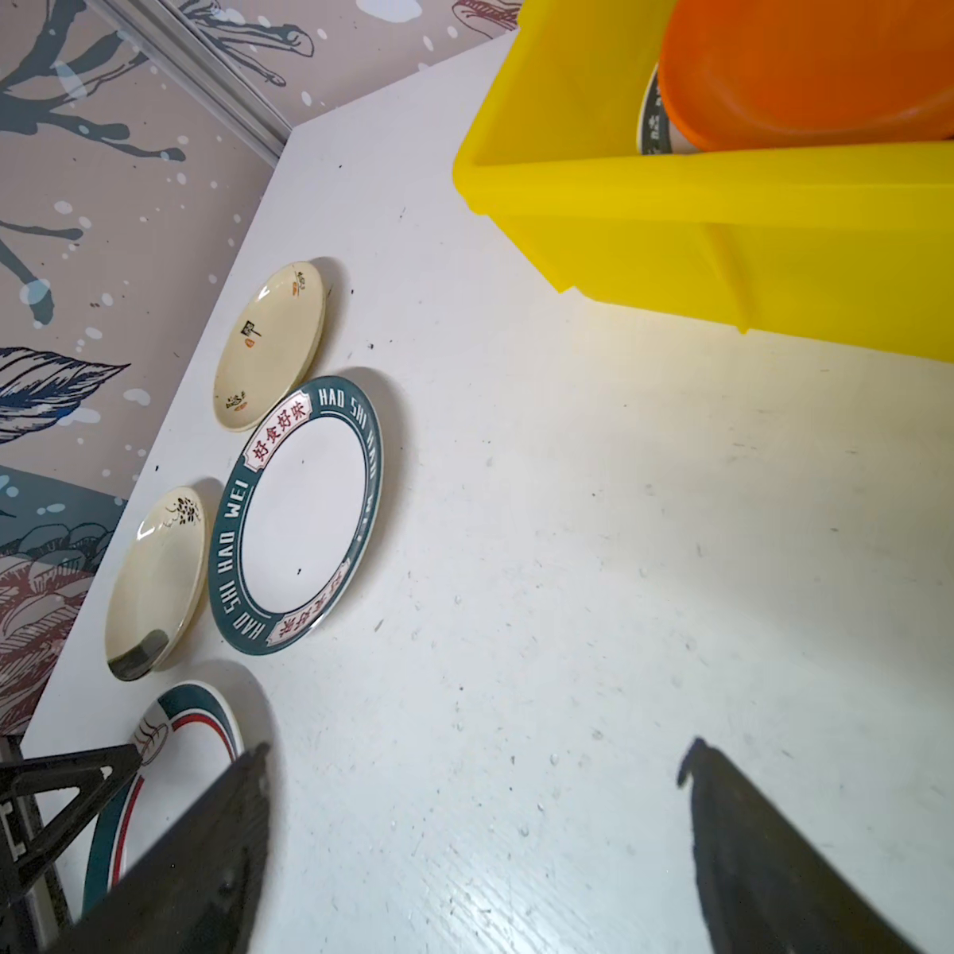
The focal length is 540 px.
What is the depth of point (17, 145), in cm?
52.3
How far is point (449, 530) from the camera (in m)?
0.293
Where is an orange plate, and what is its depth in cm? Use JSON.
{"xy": [772, 71], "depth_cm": 19.7}
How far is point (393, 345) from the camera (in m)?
0.381
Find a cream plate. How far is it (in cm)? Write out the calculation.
Location: (279, 326)
Opposite edges: (239, 430), (303, 262)
Size in the image = sqrt((303 - 239)^2 + (430 - 262)^2) = 180 px
Actual size: about 15.1 cm
Distance from the camera = focal length * actual size / size in the image = 540 * 15.1 / 180 = 45.3 cm
